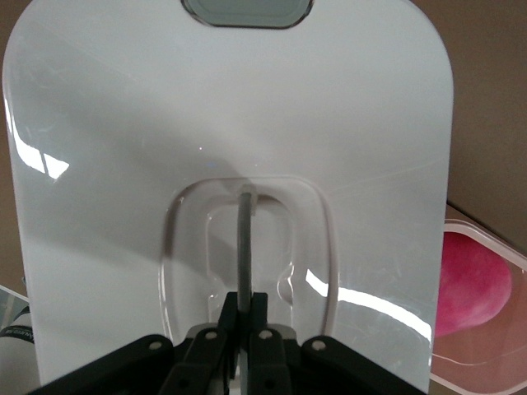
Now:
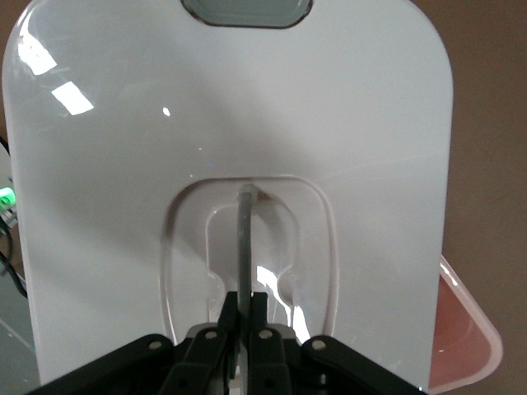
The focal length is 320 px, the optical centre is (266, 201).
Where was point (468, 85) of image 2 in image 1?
[498, 97]
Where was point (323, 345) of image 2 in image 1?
on the gripper
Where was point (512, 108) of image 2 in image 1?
out of view
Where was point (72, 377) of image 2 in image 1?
on the gripper
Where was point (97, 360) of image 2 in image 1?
on the gripper
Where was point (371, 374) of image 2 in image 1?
on the gripper
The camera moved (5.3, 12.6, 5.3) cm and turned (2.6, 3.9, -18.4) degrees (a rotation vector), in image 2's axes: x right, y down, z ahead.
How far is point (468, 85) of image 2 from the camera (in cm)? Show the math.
Same point in image 1: (498, 97)
Lens distortion: small
Without the rotation = (498, 97) rotated by (-2.6, -3.9, 18.4) degrees = (482, 187)
Parallax in y = 187 − 85 = 102 px
Pixels from centre = 187 − 201 = -14 px
Depth = (focal length × move down − pixels from centre × move ahead) / parallax = (320 × 12.6 − (-14) × 5.3) / 102 = (4032 − (-74.2)) / 102 = 4106.2 / 102 = 40.3 cm
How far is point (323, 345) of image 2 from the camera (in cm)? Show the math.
Same point in image 1: it moves with the camera, so can't triangulate
Estimated depth ≈ 10.9 cm
